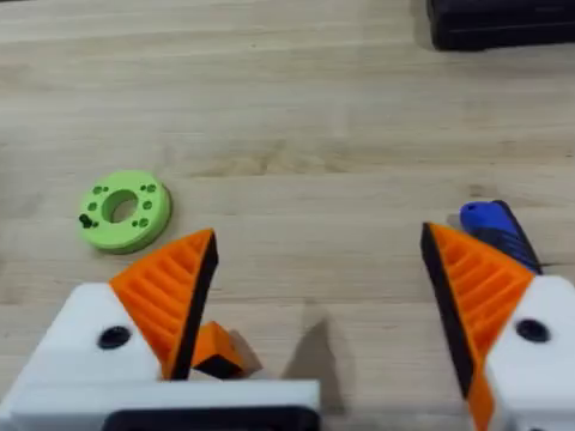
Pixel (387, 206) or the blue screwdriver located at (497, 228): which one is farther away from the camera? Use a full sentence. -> Seen from the camera, of pixel (387, 206) and the blue screwdriver located at (497, 228) the further one is pixel (387, 206).
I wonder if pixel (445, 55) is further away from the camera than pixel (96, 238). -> yes
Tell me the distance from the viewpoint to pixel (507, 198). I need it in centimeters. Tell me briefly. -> Along the camera's viewing axis, pixel (507, 198) is 41.2 cm out.
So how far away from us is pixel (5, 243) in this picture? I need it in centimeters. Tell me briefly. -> The depth of pixel (5, 243) is 47.0 cm.
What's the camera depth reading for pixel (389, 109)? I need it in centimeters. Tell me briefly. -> Looking through the camera, pixel (389, 109) is about 47.7 cm away.
